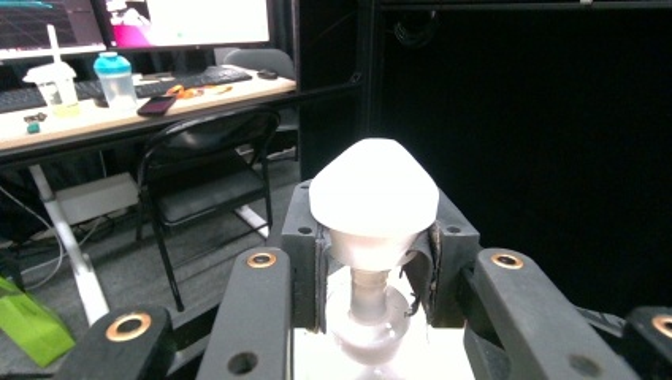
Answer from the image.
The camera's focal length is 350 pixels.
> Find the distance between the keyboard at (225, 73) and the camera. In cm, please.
141.5
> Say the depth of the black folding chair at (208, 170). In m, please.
1.304
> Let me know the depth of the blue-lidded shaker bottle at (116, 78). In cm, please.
95.4
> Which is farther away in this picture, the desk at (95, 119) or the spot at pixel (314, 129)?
spot at pixel (314, 129)
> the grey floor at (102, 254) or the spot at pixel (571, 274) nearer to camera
spot at pixel (571, 274)
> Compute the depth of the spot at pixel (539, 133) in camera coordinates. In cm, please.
102.9
